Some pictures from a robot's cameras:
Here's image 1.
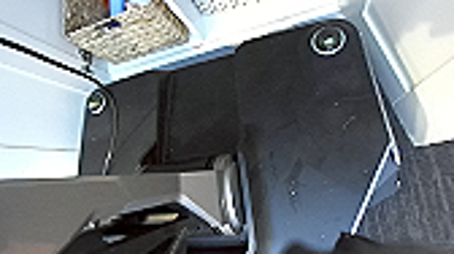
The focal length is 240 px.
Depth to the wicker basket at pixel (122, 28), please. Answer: 64.4 cm.
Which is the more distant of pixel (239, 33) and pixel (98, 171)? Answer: Pixel (239, 33).
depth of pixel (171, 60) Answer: 78.7 cm.
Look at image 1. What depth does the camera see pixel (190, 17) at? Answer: 64.6 cm.
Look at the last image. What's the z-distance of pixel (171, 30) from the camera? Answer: 68.3 cm.
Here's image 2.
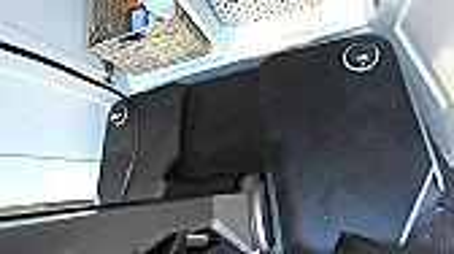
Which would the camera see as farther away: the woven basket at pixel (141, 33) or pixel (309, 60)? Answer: The woven basket at pixel (141, 33).
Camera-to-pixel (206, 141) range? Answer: 51.5 cm.
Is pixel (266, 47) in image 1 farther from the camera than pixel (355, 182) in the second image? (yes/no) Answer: Yes.
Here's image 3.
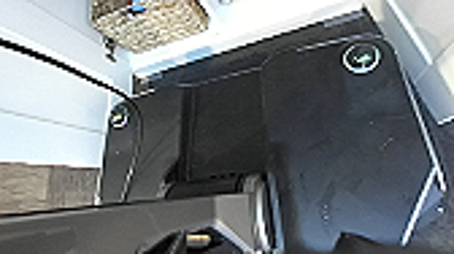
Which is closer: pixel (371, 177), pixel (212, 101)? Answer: Pixel (371, 177).
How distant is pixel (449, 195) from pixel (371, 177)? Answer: 34.8 cm.
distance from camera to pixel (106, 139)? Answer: 60.4 cm.
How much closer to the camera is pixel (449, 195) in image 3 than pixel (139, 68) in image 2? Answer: 26.9 cm.
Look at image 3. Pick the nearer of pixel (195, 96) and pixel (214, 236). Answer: Pixel (214, 236).
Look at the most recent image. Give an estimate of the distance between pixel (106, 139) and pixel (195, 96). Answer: 25.6 cm.
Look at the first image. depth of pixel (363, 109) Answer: 37.8 cm.
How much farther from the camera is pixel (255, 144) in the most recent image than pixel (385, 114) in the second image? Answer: 10.1 cm.
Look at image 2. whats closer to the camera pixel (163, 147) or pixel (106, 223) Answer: Pixel (106, 223).
